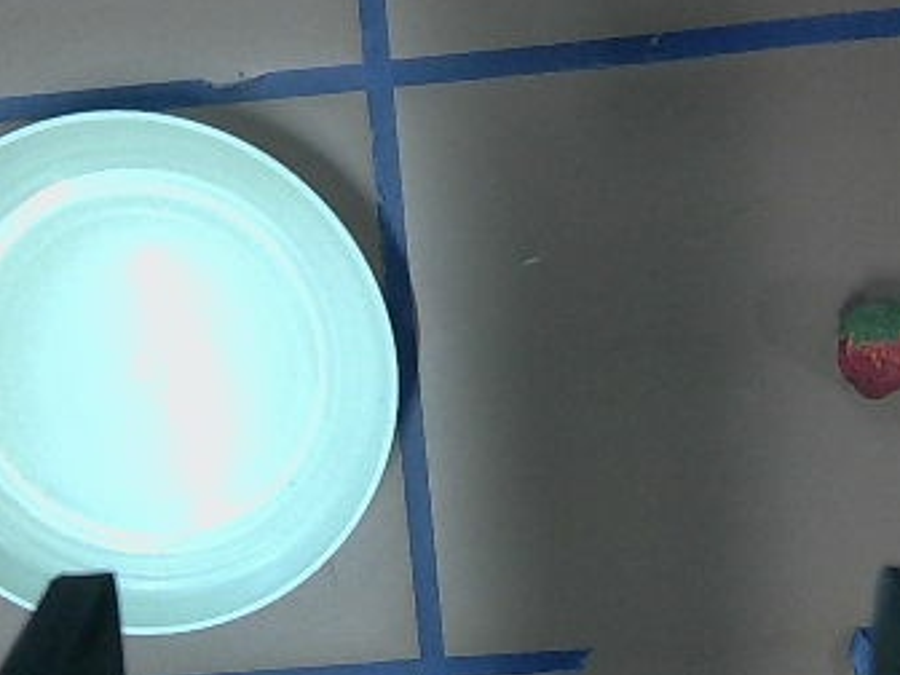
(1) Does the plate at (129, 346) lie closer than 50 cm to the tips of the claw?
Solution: Yep
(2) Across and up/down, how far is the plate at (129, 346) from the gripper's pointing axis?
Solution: 12.1 cm left; 4.2 cm down
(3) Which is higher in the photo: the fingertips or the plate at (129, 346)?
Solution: The plate at (129, 346)
